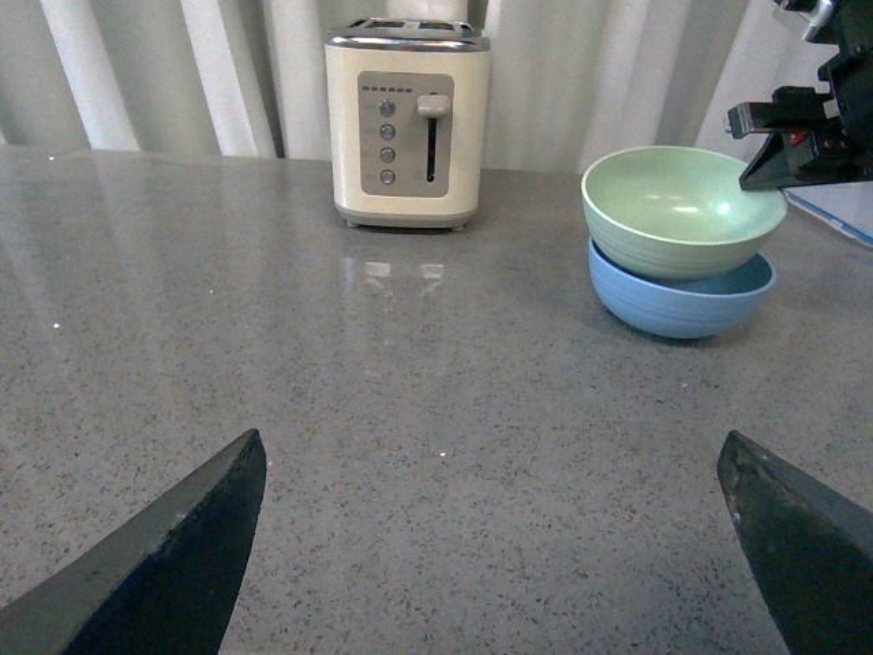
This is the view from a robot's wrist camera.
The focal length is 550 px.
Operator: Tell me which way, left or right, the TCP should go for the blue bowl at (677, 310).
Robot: right
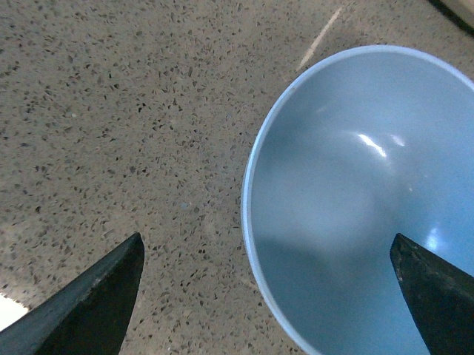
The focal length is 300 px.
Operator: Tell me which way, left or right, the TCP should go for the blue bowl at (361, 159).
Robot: right
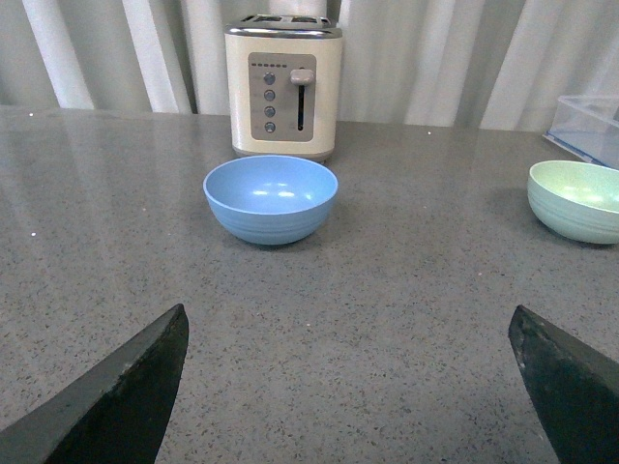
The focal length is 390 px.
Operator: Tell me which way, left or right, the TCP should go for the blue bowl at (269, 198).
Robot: left
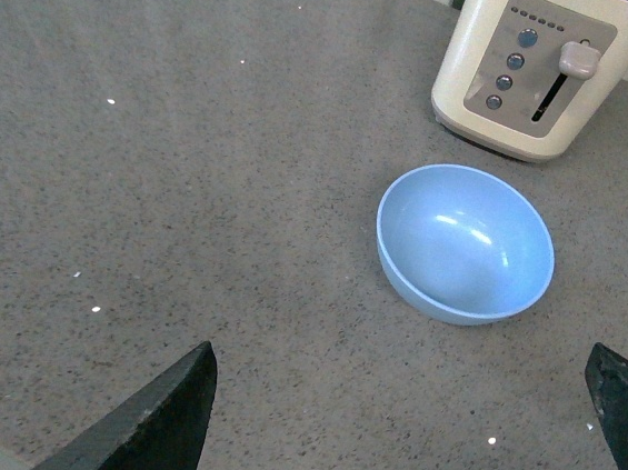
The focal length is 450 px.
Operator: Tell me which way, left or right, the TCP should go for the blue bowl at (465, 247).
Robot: right
